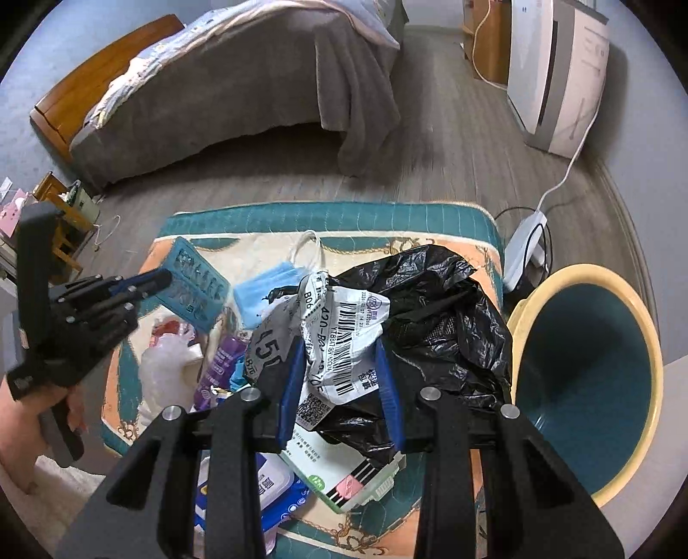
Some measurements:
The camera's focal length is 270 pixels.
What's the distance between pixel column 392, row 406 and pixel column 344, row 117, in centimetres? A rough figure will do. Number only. 65
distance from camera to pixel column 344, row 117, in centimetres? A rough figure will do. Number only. 55
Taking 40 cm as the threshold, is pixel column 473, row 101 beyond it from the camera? Yes.
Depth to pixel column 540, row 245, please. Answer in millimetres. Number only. 452
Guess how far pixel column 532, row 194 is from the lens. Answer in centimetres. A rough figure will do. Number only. 55
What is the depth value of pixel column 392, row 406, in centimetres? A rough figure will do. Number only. 7
